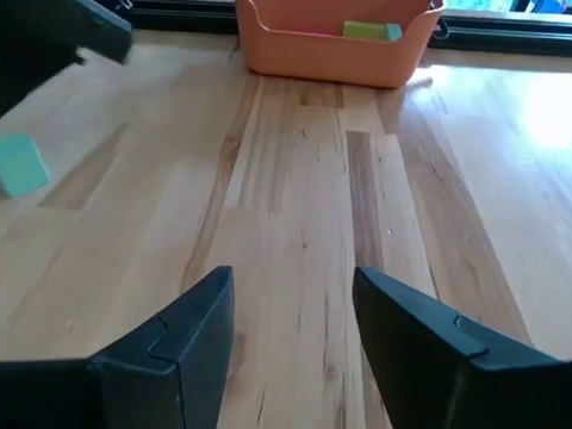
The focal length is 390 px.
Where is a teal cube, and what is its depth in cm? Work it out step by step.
Location: (10, 155)
Edges: (0, 137), (27, 192)
Apparent size = √((27 − 0)² + (192 − 137)²) = 61 px
Actual size ≈ 4.0 cm
Distance = focal length × actual size / apparent size = 390 × 4.0 / 61 = 25.6 cm
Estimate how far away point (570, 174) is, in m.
0.30
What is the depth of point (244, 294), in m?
0.21
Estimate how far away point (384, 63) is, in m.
0.38
